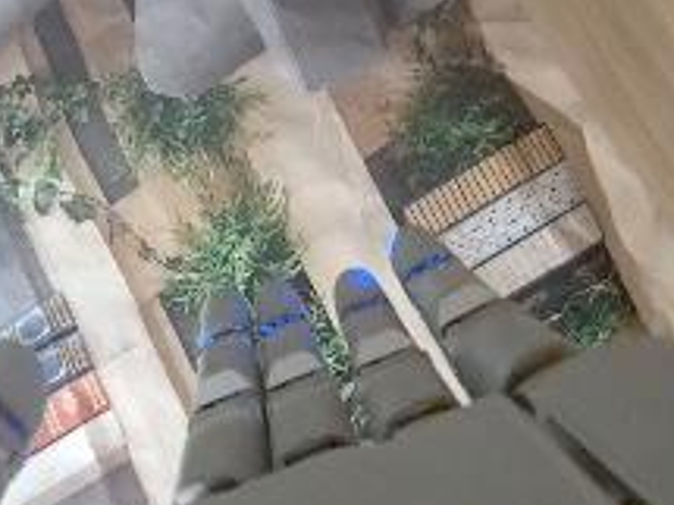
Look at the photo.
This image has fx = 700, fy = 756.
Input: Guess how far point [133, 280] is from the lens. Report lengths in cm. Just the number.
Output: 53.3
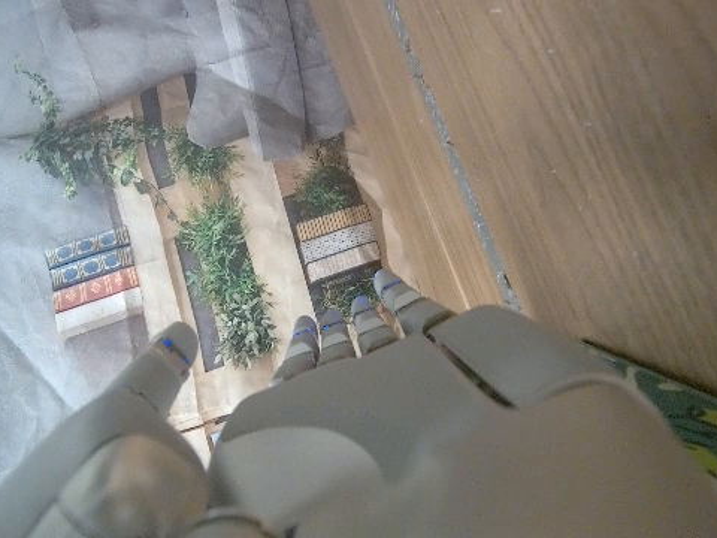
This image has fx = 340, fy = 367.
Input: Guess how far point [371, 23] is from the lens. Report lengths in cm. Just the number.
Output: 34.3
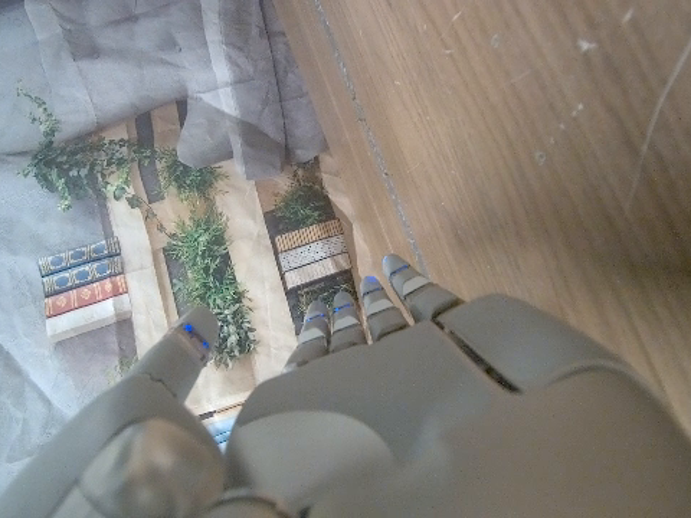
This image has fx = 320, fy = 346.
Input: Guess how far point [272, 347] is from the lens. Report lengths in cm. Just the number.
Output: 53.3
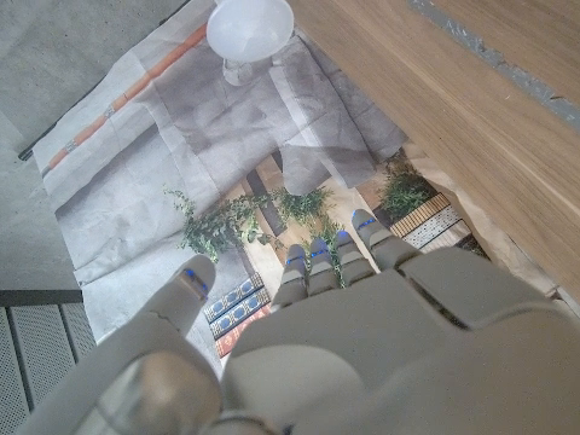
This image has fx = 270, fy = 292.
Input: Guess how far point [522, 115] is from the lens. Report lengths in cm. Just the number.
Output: 27.1
